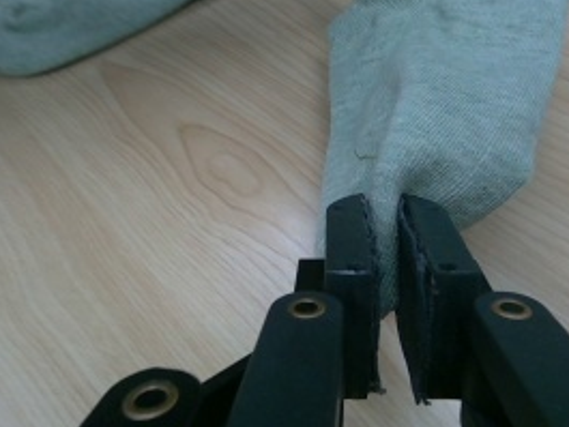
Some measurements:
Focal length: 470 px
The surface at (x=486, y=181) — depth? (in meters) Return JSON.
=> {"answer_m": 0.108}
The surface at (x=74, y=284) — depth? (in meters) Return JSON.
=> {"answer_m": 0.160}
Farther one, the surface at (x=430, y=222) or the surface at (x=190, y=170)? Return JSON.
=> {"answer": "surface at (x=190, y=170)"}
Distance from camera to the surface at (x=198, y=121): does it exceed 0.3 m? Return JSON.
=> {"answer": false}
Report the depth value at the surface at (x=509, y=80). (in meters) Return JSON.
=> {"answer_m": 0.127}
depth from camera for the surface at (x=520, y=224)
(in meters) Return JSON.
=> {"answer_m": 0.144}
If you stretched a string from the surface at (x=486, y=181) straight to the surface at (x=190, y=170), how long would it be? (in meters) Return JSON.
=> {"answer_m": 0.107}
